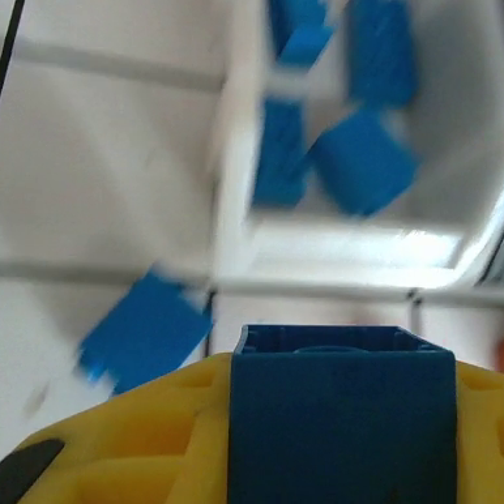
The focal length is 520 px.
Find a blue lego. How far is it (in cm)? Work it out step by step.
Location: (345, 409)
Edge pixels: (230, 415), (456, 415)
Size in the image = 456 - 230 = 226 px
True size ~ 2.9 cm
Depth = focal length * true size / size in the image = 520 * 2.9 / 226 = 6.7 cm
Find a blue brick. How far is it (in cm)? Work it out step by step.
Location: (383, 62)
Edge pixels: (347, 49), (412, 47)
Size in the image = sqrt((412 - 347)**2 + (49 - 47)**2) = 65 px
True size ~ 3.6 cm
Depth = focal length * true size / size in the image = 520 * 3.6 / 65 = 28.8 cm
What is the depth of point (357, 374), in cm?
6.7
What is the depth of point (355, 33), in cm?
27.7
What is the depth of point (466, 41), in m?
0.238
